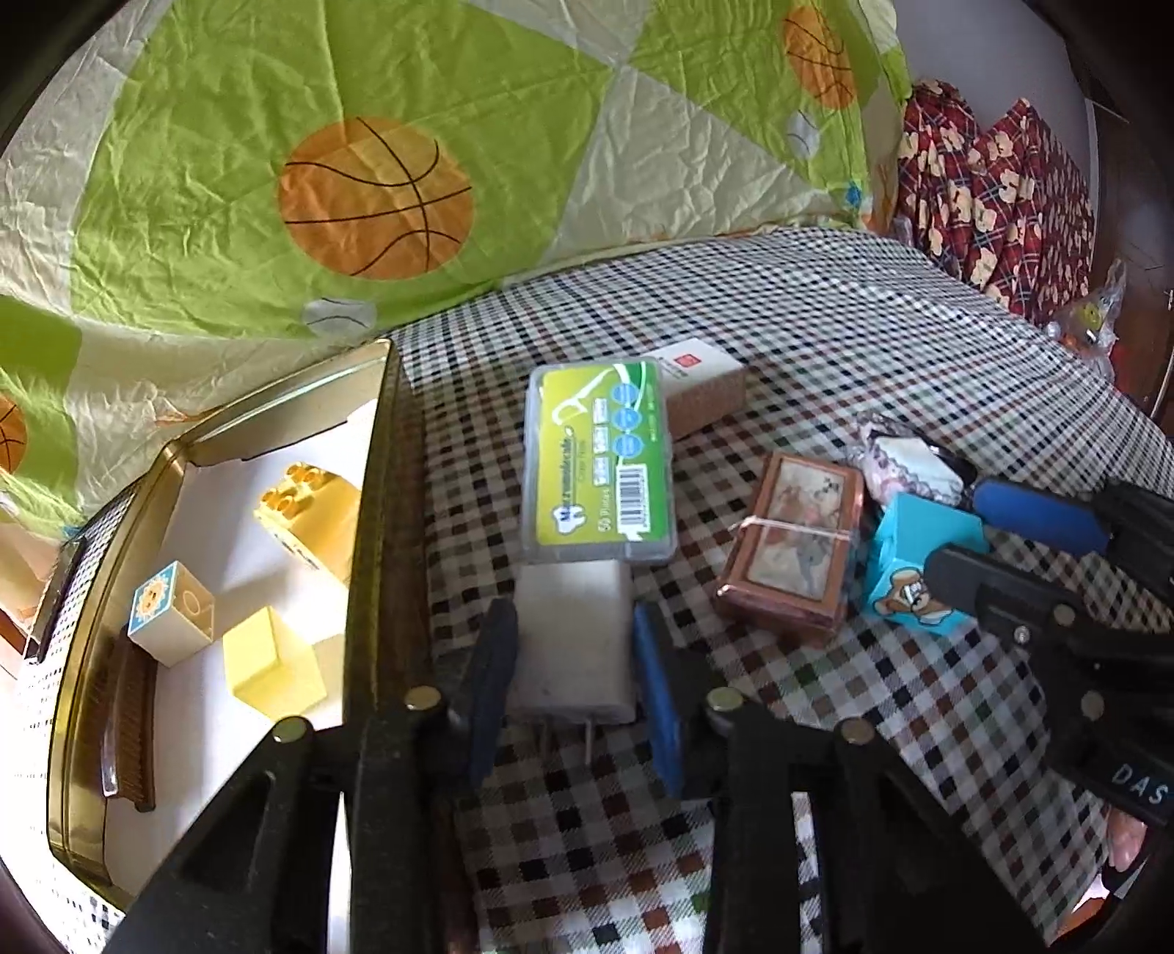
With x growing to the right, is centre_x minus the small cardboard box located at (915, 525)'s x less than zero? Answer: Yes.
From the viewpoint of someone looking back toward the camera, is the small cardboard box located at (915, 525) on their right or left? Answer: Left.
